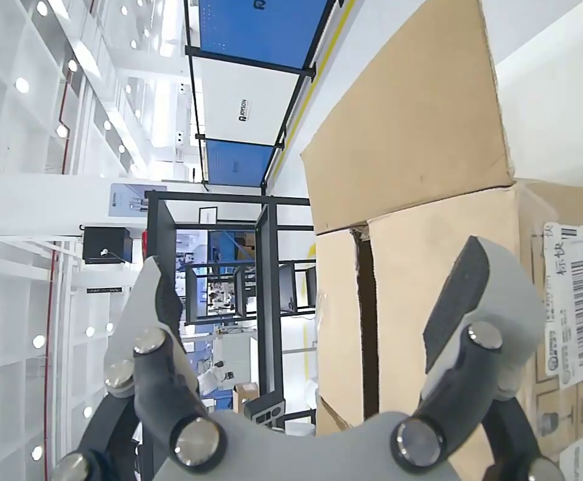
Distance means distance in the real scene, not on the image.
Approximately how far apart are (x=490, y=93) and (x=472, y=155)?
3.2cm

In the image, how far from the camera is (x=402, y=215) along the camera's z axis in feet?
0.706

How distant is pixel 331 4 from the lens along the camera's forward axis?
2155mm

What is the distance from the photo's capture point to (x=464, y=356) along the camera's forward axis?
6.5cm

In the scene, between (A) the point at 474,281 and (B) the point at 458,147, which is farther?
(B) the point at 458,147

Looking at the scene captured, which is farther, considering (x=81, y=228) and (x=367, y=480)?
(x=81, y=228)

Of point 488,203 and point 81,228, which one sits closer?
point 488,203

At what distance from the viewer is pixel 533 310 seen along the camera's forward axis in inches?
2.78

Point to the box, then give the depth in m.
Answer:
(429, 148), 0.179 m

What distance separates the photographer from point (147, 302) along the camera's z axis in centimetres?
9.6

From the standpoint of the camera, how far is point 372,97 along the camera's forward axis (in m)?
0.233

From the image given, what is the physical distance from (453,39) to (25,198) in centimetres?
421.4

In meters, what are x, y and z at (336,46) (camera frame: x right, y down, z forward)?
(0.353, -1.619, 2.401)

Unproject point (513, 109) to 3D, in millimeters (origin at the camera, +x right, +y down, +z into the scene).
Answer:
(237, -139, 289)

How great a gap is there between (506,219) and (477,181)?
0.028 meters

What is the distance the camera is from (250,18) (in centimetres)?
224.9

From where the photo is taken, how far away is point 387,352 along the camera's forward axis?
23.8 centimetres

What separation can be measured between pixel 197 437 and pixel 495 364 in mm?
64
